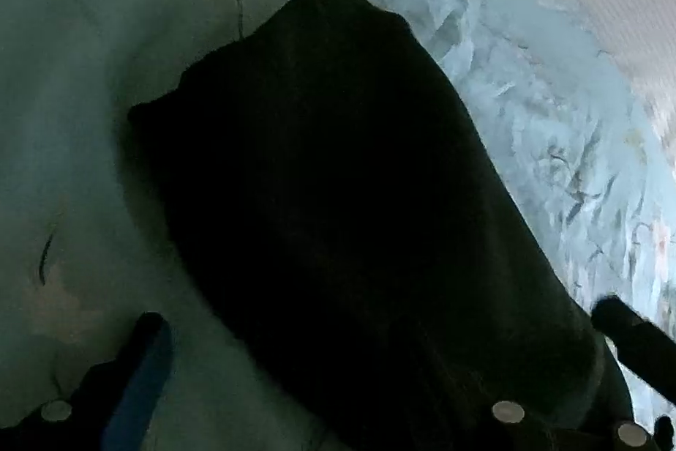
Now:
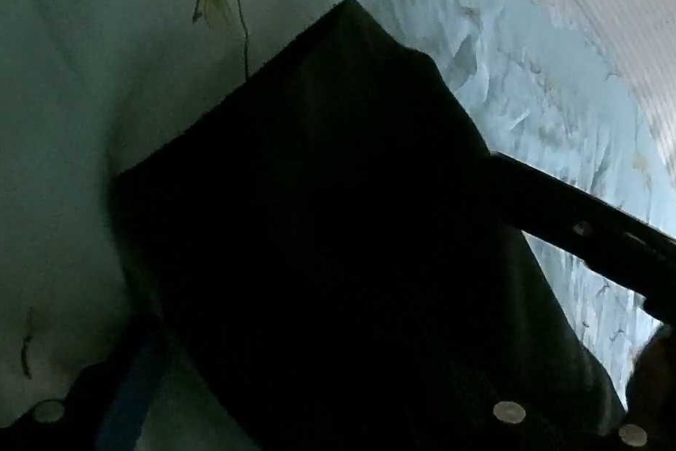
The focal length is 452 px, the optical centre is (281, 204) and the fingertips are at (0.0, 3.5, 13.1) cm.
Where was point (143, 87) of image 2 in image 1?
[149, 44]
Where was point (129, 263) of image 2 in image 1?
[138, 188]
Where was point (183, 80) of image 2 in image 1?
[184, 40]
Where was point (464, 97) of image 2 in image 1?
[447, 64]
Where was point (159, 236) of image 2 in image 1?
[164, 165]
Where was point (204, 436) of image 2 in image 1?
[205, 349]
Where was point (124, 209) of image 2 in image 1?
[133, 140]
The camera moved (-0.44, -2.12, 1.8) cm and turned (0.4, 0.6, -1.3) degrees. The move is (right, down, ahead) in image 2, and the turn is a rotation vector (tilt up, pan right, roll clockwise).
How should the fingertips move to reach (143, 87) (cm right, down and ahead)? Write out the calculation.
Match in image 1: (149, 44)
Lens distortion: too large to triangulate
Estimated depth ≈ 13.4 cm
Right of the camera ≈ -4.4 cm
Down from the camera ≈ -3.7 cm
Offset = (right, down, depth) - fingertips = (-4.4, -3.7, 13.4) - (0.0, 3.5, 13.1) = (-4.4, -7.2, 0.3) cm
Would the fingertips close on that exact spot? no
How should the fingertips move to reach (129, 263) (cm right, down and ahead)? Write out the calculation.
Match in image 1: (138, 188)
Lens distortion: small
Corrected for the turn = (138, 188) rotated by (-0.4, -0.6, 1.3) degrees = (133, 188)
Shift in y = 188 - 263 = -75 px
Pixels from centre = 188 - 204 = -16 px
Depth = (focal length * move down - pixels from centre * move ahead) / shift = (452 * (-2.12) - (-16) * 1.8) / (-75) = (-958.24 - (-28.8)) / (-75) = -929.44 / (-75) = 12.4 cm
Right of the camera ≈ -4.4 cm
Down from the camera ≈ 1.7 cm
Offset = (right, down, depth) - fingertips = (-4.4, 1.7, 12.4) - (0.0, 3.5, 13.1) = (-4.4, -1.8, -0.7) cm
Would the fingertips close on that exact spot? no
